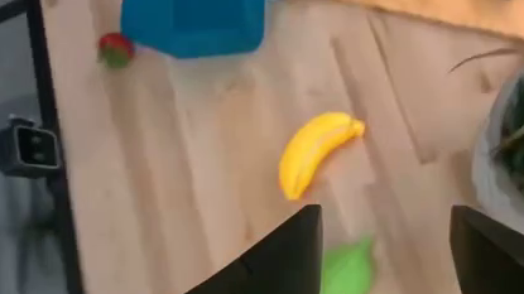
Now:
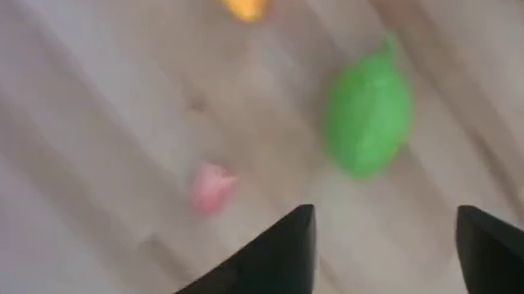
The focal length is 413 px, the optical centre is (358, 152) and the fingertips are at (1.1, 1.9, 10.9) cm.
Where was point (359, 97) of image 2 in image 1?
[336, 266]
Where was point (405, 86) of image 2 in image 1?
[369, 269]
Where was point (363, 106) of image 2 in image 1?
[334, 273]
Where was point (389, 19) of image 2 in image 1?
[380, 222]
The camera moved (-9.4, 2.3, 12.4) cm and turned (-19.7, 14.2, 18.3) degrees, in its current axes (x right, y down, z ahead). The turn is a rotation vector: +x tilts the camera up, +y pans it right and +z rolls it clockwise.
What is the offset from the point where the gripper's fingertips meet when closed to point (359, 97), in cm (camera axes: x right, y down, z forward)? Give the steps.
Match in image 1: (336, 266)
Lens distortion: small
With the camera's turn undone = (336, 266) rotated by (19.7, -14.2, -18.3) degrees = (248, 142)
Disparity in x = 248 - 359 = -111 px
Pixels from centre = 248 - 358 = -110 px
Depth = (focal length × move right - pixels from centre × move ahead) / disparity = (413 × (-9.4) - (-110) × 12.4) / (-111) = (-3882.2 - (-1364)) / (-111) = -2518.2 / (-111) = 22.7 cm
Right of the camera = (x - centre x) × depth / focal length = (359 - 358) × 22.7 / 413 = 0.1 cm
Down from the camera = (y - centre y) × depth / focal length = (97 - 152) × 22.7 / 413 = -3.0 cm
Offset = (right, down, depth) - fingertips = (0.1, -3.0, 22.7) - (1.1, 1.9, 10.9) = (-1.0, -4.9, 11.8) cm
Between the fingers? no
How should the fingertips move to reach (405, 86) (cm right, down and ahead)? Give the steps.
Match in image 1: (369, 269)
Lens distortion: small
With the camera's turn undone = (369, 269) rotated by (19.7, -14.2, -18.3) degrees = (281, 134)
Disparity in x = 281 - 405 = -124 px
Pixels from centre = 281 - 358 = -77 px
Depth = (focal length × move right - pixels from centre × move ahead) / disparity = (413 × (-9.4) - (-77) × 12.4) / (-124) = (-3882.2 - (-954.8)) / (-124) = -2927.4 / (-124) = 23.6 cm
Right of the camera = (x - centre x) × depth / focal length = (405 - 358) × 23.6 / 413 = 2.7 cm
Down from the camera = (y - centre y) × depth / focal length = (86 - 152) × 23.6 / 413 = -3.8 cm
Offset = (right, down, depth) - fingertips = (2.7, -3.8, 23.6) - (1.1, 1.9, 10.9) = (1.6, -5.7, 12.7) cm
Between the fingers? no
